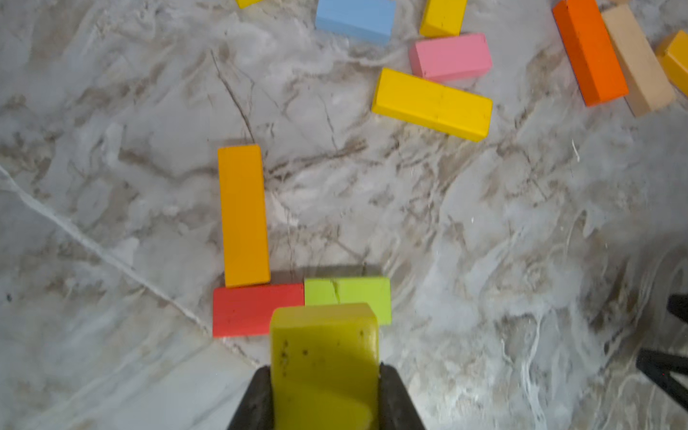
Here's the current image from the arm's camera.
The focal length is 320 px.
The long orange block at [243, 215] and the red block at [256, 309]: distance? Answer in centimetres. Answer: 6.1
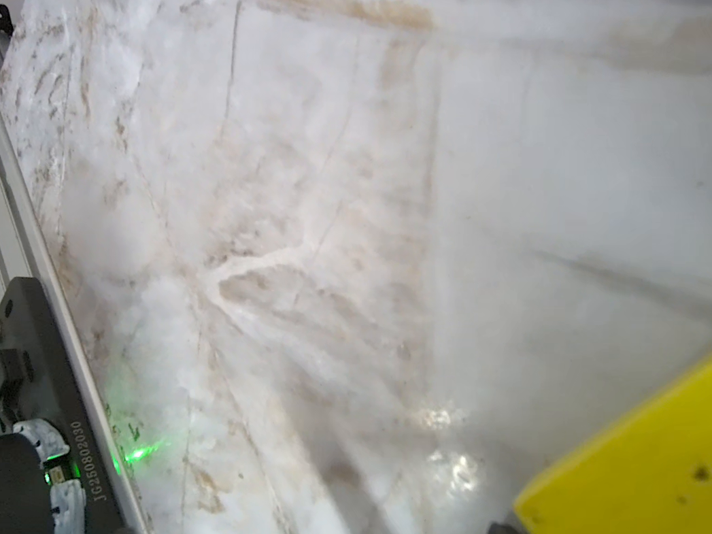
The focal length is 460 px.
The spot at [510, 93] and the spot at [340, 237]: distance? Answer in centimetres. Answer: 5.1
